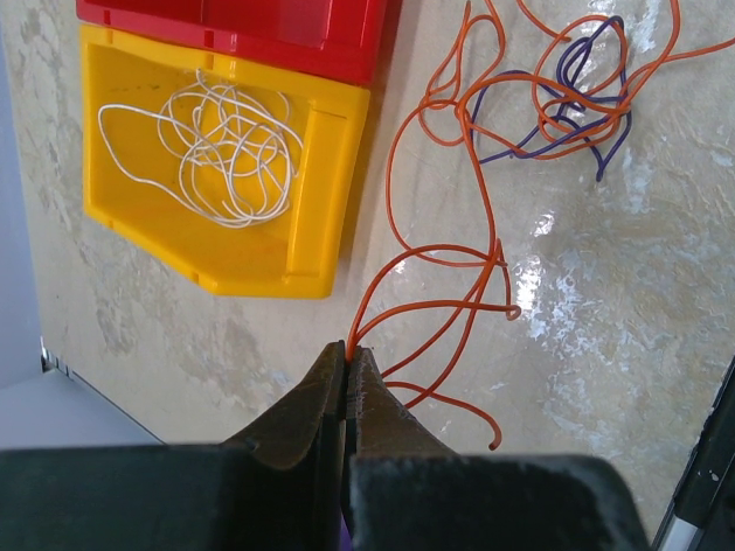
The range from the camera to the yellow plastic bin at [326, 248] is 25.6 cm.
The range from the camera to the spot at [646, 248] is 19.6 cm.
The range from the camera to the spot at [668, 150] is 18.4 cm.
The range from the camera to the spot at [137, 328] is 46.7 cm.
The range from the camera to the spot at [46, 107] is 48.2 cm.
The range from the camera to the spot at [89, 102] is 28.3 cm.
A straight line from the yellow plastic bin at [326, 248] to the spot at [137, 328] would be 30.8 cm long.
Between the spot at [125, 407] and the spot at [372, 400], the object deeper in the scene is the spot at [125, 407].
